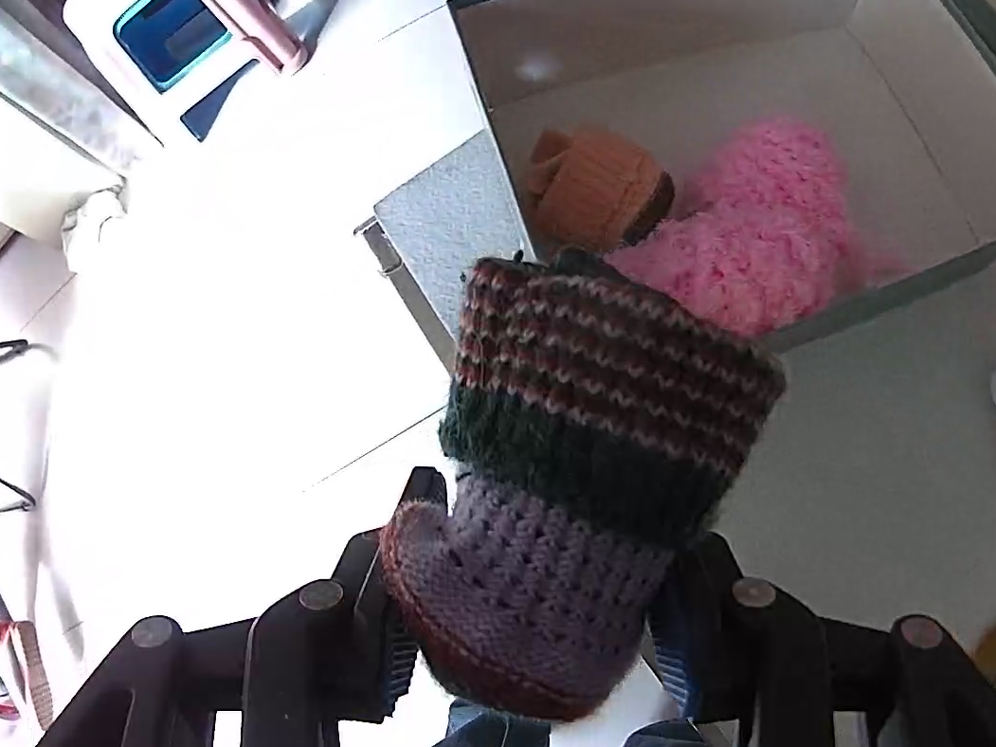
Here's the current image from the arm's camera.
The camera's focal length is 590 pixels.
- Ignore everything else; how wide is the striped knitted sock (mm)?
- That'd be about 40 millimeters.
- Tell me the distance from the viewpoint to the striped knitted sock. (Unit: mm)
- Maybe 78 millimeters.
